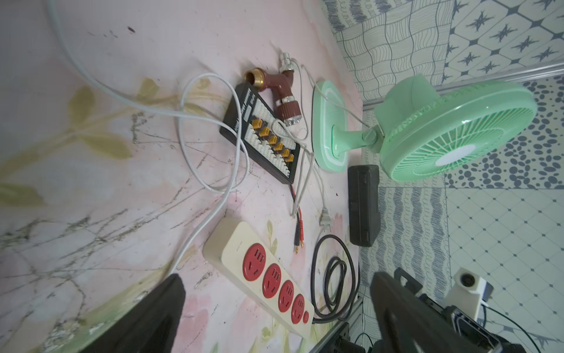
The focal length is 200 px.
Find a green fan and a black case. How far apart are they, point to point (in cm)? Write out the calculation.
Green fan: at (435, 131), depth ≈ 28.8 cm
Black case: at (363, 175), depth ≈ 59.7 cm
Offset in the image plane ≈ 7.1 cm
Depth offset = 59.7 - 28.8 = 30.9 cm
Total distance = √(offset in the image plane² + depth offset²) = √(7.1² + 30.9²) = 31.7 cm
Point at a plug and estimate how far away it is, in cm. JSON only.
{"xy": [326, 222], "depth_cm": 43.7}
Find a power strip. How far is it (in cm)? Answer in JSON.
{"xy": [236, 250], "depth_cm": 20.2}
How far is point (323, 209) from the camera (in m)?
0.459
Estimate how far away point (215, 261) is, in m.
0.195
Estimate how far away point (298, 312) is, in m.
0.294
